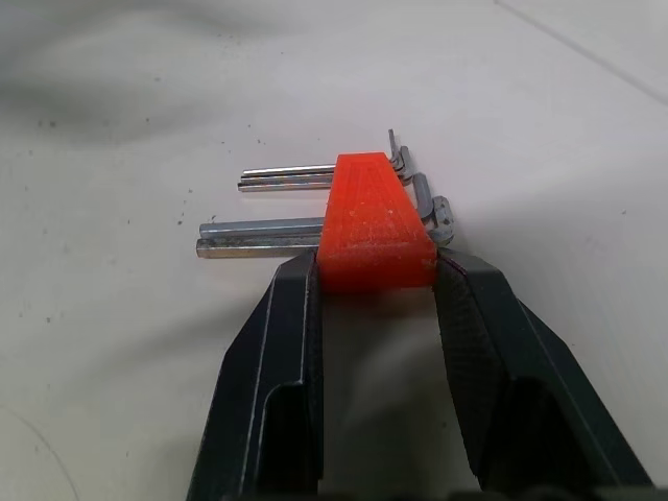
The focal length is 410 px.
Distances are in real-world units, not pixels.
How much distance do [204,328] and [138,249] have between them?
0.03 meters

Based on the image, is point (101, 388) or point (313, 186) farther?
point (313, 186)

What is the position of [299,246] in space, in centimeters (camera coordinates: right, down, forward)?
(-0.8, 0.0, 10.2)

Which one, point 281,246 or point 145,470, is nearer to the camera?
point 145,470

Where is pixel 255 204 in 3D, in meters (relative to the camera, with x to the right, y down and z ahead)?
(-0.021, -0.013, 0.117)

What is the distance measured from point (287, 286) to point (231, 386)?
21mm

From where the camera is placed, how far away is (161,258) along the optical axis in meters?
0.11

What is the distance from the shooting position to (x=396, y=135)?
0.13 metres

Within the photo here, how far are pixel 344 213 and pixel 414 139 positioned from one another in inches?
2.02

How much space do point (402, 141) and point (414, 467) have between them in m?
0.09

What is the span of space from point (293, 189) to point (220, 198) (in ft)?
0.07

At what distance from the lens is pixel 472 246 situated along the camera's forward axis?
0.349ft

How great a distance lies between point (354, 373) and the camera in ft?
0.30

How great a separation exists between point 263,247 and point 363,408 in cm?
4.7

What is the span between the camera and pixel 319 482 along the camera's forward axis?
7.6 centimetres

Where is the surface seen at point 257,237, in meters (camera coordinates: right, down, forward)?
(-0.019, -0.003, 0.109)

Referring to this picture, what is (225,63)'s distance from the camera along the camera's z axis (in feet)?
0.53

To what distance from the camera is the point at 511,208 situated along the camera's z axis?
0.376 ft

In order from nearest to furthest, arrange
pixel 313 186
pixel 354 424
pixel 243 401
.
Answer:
pixel 243 401 → pixel 354 424 → pixel 313 186

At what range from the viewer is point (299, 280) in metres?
0.08

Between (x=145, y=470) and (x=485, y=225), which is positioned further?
(x=485, y=225)

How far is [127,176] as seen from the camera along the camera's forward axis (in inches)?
4.89

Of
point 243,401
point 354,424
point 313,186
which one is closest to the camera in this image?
point 243,401
